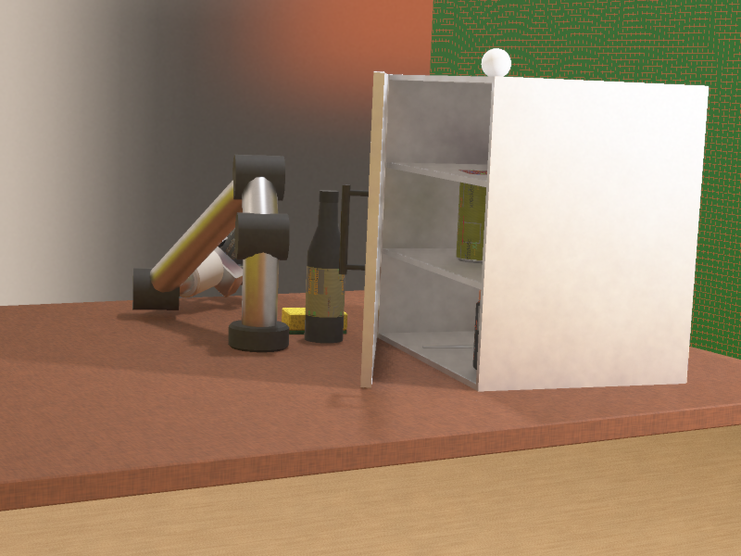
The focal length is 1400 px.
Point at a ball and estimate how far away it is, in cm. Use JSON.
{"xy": [496, 63], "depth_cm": 201.0}
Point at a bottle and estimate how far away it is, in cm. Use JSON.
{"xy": [325, 276], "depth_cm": 212.1}
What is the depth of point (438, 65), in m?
7.521
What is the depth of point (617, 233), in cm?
187.7
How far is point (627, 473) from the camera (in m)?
4.890
